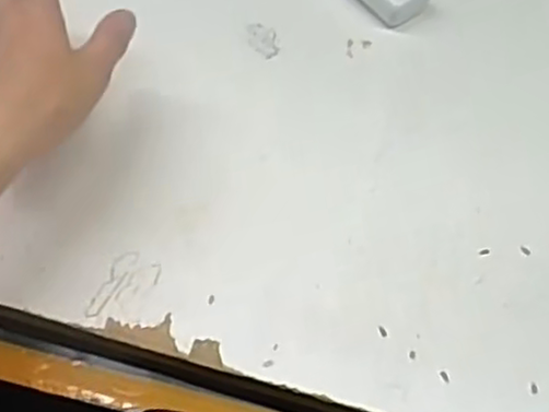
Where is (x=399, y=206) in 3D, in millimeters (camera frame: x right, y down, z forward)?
(85, 0, 508)

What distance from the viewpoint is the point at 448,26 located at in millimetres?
628

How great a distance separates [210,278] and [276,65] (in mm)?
193

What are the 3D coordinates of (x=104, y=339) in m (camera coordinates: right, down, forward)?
(-0.100, 0.078, 0.441)

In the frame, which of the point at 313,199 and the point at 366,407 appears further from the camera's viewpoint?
the point at 313,199

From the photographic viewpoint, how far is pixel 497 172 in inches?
21.01

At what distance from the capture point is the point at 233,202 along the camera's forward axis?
1.634 ft

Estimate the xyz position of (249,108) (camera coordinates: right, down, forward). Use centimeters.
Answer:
(-1.8, -7.2, 54.8)

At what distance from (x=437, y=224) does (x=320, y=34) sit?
0.189 meters

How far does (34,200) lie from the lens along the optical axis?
48.3 cm

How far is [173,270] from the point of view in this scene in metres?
0.464

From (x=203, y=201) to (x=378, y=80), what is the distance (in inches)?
7.05

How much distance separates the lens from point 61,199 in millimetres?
486

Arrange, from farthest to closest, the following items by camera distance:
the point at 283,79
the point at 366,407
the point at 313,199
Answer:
the point at 283,79, the point at 313,199, the point at 366,407

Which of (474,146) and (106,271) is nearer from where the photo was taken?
(106,271)

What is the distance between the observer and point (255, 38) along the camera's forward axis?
0.583 meters

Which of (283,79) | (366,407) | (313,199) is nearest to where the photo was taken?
(366,407)

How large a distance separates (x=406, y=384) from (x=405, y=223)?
0.364ft

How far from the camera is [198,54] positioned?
0.568 meters

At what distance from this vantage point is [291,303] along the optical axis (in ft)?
1.511

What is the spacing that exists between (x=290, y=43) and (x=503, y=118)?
0.572ft

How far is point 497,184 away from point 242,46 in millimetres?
218

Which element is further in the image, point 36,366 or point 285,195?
point 285,195
